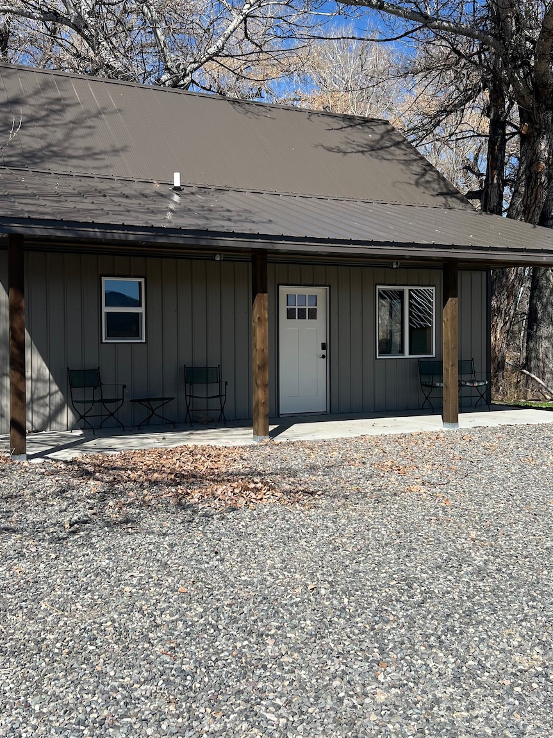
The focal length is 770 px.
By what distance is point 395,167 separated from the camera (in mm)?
13695

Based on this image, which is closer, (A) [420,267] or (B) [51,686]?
(B) [51,686]

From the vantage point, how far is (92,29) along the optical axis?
17040 millimetres

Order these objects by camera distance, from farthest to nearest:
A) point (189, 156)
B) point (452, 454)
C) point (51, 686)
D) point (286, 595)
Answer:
point (189, 156), point (452, 454), point (286, 595), point (51, 686)

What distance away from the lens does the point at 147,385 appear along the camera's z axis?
10.7m

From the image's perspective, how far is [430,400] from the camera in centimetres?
1280

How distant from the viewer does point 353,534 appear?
5585 mm

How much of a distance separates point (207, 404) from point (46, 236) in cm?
424

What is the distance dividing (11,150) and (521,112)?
978cm

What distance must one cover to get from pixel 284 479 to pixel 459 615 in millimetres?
3392

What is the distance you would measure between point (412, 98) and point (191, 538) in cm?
2338

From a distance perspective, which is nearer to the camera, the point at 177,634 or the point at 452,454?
the point at 177,634

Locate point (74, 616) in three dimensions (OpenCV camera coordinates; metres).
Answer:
(-1.05, 1.29, 4.09)

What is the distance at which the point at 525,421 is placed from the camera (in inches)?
446

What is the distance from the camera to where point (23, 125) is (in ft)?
35.9

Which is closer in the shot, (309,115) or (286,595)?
(286,595)

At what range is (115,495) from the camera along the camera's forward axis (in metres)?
6.73

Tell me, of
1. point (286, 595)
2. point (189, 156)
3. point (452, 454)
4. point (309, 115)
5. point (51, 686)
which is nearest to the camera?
point (51, 686)

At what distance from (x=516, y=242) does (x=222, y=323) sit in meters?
4.30

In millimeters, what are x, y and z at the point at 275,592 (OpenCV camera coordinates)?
(-3, 1262, 4421)

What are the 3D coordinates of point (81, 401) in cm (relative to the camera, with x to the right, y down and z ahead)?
(-259, 42, 1027)

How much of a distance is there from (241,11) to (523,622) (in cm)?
1484

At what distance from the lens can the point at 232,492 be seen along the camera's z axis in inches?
269
